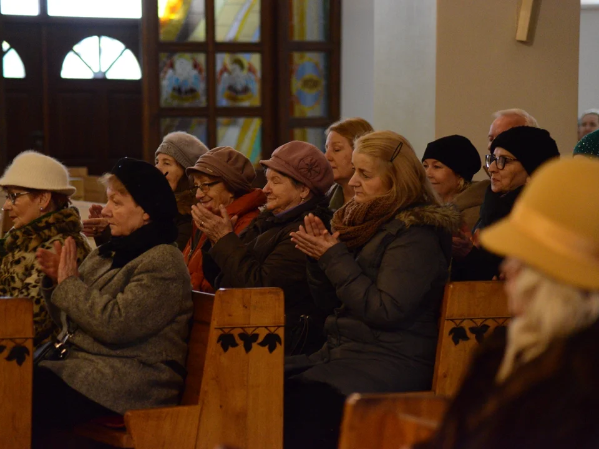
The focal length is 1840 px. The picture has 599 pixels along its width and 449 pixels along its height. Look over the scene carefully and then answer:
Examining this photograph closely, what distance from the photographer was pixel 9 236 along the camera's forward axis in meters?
7.01

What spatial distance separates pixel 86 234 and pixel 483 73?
118 inches

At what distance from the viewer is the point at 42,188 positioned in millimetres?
7197

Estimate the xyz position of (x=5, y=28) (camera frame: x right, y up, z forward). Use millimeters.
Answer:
(-3167, 2106, 19777)

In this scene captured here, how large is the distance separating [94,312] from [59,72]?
49.2 ft

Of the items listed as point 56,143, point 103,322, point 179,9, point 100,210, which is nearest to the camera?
point 103,322

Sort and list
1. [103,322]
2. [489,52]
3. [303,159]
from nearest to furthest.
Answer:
[103,322] < [303,159] < [489,52]

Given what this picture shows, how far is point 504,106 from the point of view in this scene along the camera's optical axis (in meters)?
11.0

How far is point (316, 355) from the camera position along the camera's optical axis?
21.0ft

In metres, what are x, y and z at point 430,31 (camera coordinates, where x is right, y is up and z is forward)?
(0.78, 1.15, 10.95)

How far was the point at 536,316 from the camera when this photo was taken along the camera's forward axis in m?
2.94

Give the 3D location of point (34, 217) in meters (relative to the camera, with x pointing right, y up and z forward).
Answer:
(-1.05, 0.03, 7.28)

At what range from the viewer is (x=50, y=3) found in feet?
65.0

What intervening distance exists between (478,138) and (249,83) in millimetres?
3265

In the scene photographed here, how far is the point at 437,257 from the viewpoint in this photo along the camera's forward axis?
19.8ft

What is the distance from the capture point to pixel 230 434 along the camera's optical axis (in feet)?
19.5

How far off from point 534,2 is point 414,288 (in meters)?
5.21

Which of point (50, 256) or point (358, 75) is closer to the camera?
point (50, 256)

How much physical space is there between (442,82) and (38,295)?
4.59 meters

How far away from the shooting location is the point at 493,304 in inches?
246

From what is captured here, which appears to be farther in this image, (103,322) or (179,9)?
(179,9)

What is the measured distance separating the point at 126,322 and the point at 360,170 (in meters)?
1.09

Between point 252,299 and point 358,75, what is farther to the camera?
point 358,75
